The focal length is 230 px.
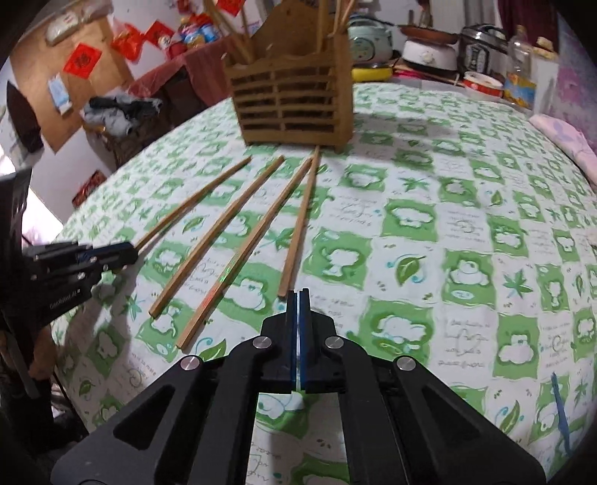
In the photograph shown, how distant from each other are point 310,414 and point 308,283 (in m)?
0.081

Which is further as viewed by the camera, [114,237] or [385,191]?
[114,237]

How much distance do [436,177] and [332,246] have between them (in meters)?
0.134

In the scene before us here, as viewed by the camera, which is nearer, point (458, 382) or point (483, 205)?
point (458, 382)

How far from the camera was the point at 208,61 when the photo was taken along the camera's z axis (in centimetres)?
128.4

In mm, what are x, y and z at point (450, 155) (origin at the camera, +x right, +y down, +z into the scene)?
(180, -99, 216)

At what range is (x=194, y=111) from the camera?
6.911 feet

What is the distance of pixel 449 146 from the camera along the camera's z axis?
230 millimetres

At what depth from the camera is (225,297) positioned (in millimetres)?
146

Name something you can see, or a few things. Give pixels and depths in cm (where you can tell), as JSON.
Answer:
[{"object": "thin blue strip", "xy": [560, 407]}, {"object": "bottle", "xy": [519, 56]}, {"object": "slatted wooden holder", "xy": [294, 108], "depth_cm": 23.1}]

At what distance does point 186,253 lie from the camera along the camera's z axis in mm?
180

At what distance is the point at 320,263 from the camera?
154 millimetres

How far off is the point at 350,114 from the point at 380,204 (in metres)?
0.141

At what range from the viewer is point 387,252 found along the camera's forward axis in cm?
15.0

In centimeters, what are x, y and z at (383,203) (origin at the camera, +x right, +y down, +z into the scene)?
(7.0, -2.9, 18.1)

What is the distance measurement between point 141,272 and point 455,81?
1.007 metres

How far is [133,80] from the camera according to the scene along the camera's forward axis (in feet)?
4.760

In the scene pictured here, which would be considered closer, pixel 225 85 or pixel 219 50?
pixel 219 50
